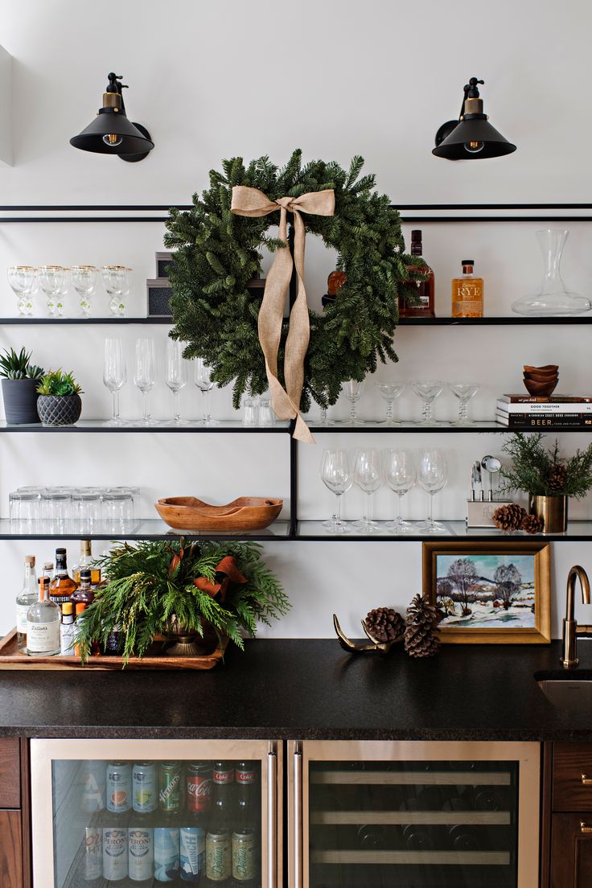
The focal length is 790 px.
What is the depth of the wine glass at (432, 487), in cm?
241.6
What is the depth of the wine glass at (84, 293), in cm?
243.2
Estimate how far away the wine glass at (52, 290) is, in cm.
242.8
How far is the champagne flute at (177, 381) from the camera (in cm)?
244.1
